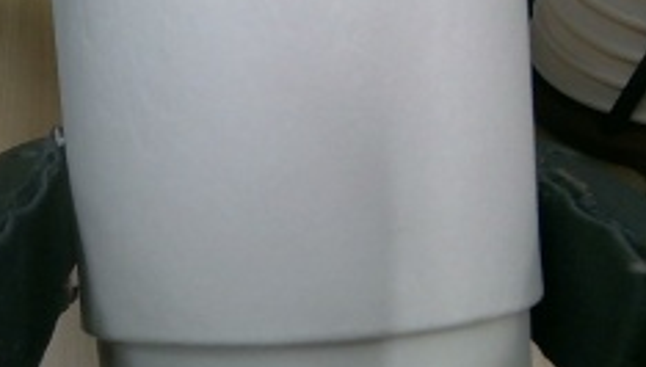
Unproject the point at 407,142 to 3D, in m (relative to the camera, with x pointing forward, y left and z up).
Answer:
(0.070, -0.009, 0.005)

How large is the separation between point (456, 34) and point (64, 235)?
0.058 metres

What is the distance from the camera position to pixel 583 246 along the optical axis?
0.266 ft

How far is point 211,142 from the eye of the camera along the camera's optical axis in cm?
6.6

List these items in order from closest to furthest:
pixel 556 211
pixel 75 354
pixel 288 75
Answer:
pixel 288 75
pixel 556 211
pixel 75 354

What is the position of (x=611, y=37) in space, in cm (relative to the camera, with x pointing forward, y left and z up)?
(21.8, -9.7, 5.0)

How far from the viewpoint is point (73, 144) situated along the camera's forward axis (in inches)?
2.97

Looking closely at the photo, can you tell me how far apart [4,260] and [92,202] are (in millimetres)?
13

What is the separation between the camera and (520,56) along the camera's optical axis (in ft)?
0.265

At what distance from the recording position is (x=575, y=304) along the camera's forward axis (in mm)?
84

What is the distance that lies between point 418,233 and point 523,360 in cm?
2.6

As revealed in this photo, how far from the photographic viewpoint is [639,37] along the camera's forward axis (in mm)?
211

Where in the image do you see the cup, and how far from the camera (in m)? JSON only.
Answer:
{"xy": [296, 117], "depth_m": 0.066}

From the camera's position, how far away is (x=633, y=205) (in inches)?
3.23

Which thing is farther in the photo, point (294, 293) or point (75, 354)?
point (75, 354)

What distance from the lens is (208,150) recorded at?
0.218 ft
